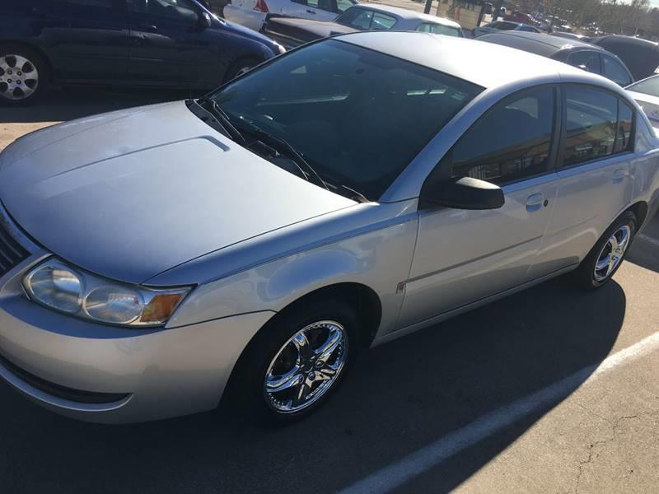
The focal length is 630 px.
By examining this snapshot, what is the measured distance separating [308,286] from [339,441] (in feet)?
2.81

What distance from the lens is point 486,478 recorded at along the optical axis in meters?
2.95

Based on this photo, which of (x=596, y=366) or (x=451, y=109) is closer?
(x=451, y=109)

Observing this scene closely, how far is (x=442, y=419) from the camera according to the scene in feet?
10.8

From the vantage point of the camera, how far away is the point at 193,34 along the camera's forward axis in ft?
24.9

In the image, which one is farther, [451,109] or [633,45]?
[633,45]

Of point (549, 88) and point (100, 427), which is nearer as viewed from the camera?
point (100, 427)

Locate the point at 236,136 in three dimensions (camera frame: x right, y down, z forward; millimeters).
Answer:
(-497, -594, 3363)

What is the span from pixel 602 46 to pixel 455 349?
12.4 metres

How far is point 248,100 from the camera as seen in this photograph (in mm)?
3773

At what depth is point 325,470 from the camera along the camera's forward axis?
111 inches

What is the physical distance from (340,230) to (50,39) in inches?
208

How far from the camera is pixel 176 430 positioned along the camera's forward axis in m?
2.90

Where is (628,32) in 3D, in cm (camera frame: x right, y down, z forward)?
(2613, -1878, 5488)

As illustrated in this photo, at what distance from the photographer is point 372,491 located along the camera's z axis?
9.02ft

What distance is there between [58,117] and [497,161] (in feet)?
16.6

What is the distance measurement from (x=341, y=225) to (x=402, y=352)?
134 cm

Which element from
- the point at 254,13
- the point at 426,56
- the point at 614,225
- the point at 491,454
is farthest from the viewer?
the point at 254,13

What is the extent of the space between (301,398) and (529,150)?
191 centimetres

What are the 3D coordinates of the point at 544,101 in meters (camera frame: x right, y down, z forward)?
(1.27, -0.86, 3.71)

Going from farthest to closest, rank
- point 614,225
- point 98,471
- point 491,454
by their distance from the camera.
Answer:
point 614,225 → point 491,454 → point 98,471

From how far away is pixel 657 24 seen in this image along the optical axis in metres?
59.9

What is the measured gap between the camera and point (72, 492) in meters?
2.49
